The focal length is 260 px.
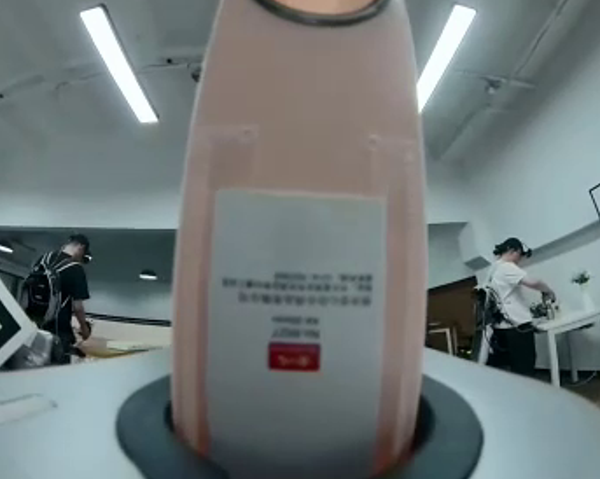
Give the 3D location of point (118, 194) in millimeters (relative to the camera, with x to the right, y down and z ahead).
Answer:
(-2455, -536, 3133)

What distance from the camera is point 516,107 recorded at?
2160 millimetres

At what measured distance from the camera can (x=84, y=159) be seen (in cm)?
324.5

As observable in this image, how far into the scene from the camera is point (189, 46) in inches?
84.24

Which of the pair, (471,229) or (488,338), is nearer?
(488,338)

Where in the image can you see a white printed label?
(296, 280)

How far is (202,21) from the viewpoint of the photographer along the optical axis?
6.227ft

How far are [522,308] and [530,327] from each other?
0.575 ft

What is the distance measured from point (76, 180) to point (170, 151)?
156.9 centimetres

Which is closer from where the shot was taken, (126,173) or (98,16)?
(98,16)

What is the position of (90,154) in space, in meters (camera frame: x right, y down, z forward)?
(-3.204, -1.182, 3.271)

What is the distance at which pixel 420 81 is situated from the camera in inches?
70.99

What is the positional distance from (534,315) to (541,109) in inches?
78.56

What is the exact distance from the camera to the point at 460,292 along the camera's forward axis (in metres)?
3.578

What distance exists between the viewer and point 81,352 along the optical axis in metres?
1.732

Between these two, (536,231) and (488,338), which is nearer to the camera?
(488,338)

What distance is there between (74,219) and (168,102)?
2.095m

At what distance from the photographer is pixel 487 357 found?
184.9 centimetres
